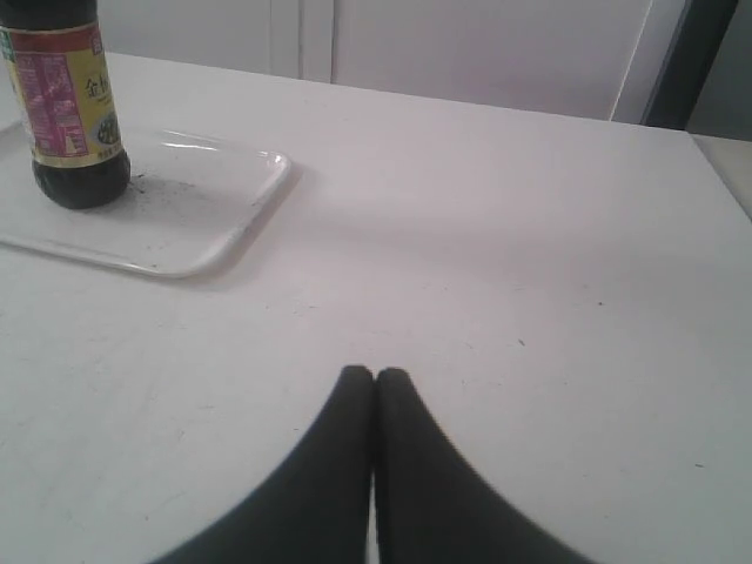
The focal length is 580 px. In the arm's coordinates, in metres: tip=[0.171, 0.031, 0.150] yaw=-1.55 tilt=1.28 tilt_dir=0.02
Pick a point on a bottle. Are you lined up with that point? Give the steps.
Bottle: at (51, 40)
Going straight down, the gripper lands: below the picture
Gap right in the picture ≈ -0.199 m
Gap up in the picture ≈ 0.297 m
Picture right, in the arm's axes = (cos(yaw), sin(yaw)) = (cos(-1.55), sin(-1.55)) = (0.021, -1.000)
Picture up, in the arm's axes = (-sin(yaw), cos(yaw)) = (1.000, 0.021)
Move = gap right · picture right + gap up · picture up = -0.199 · (0.021, -1.000) + 0.297 · (1.000, 0.021) = (0.293, 0.205) m
Target = tip + move = (0.171, 0.031) + (0.293, 0.205) = (0.464, 0.236) m
Distance to move = √(0.293² + 0.205²) = 0.358 m
Lined up (within 0.02 m)? 0.358 ≥ 0.02, so no
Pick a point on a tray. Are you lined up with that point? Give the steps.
Tray: at (196, 193)
Going straight down, the gripper lands: below the picture
Gap right in the picture ≈ -0.135 m
Gap up in the picture ≈ 0.330 m
Picture right, in the arm's axes = (cos(yaw), sin(yaw)) = (cos(-1.55), sin(-1.55)) = (0.021, -1.000)
Picture up, in the arm's axes = (-sin(yaw), cos(yaw)) = (1.000, 0.021)
Move = gap right · picture right + gap up · picture up = -0.135 · (0.021, -1.000) + 0.330 · (1.000, 0.021) = (0.327, 0.142) m
Target = tip + move = (0.171, 0.031) + (0.327, 0.142) = (0.498, 0.173) m
Distance to move = √(0.327² + 0.142²) = 0.357 m
Lined up (within 0.02 m)? 0.357 ≥ 0.02, so no
